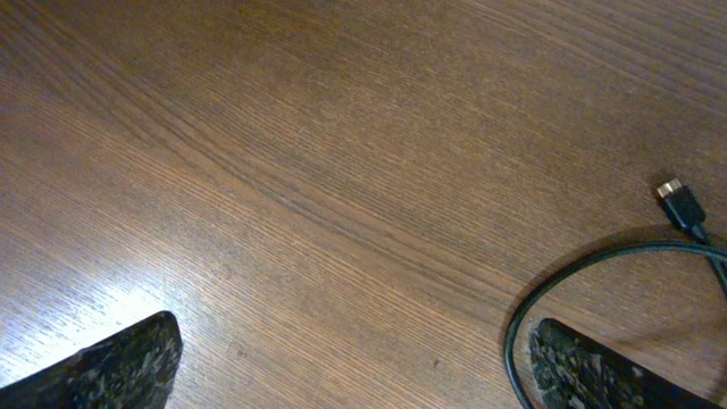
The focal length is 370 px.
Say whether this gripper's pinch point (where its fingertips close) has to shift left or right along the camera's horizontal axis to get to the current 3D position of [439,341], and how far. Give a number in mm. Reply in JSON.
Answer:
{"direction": "right", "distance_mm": 46}

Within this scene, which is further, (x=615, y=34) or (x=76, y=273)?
(x=76, y=273)

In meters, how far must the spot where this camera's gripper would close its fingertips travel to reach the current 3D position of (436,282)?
0.137

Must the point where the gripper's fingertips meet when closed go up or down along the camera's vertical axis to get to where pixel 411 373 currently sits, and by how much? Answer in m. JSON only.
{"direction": "down", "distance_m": 0.068}

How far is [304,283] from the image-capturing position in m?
0.234

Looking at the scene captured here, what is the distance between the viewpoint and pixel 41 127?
10.55 inches

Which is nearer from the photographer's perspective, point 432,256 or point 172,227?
point 432,256

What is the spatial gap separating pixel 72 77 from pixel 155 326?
0.912ft

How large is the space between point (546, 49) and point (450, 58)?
5.9 centimetres

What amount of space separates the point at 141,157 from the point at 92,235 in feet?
0.213

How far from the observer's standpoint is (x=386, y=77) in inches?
9.38

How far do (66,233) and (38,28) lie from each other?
157mm

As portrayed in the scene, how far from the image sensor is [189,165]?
25.1cm

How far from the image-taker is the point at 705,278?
0.674ft

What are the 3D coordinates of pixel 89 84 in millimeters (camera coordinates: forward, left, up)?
(266, 201, 88)

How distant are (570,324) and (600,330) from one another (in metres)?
0.016

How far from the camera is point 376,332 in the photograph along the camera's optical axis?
8.90 inches

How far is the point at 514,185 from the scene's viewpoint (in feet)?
0.731

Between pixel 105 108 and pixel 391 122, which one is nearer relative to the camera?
pixel 391 122

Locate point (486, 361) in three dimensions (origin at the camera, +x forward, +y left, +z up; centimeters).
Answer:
(21.7, -7.2, -9.2)

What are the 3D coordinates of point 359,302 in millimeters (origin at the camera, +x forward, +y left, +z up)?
(229, 3, -60)

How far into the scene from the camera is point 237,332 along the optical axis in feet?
0.778

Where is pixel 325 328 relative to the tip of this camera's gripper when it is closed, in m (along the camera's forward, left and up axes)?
(0.135, 0.023, -0.043)

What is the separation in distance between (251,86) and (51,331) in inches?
8.63

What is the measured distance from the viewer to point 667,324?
20.6 cm
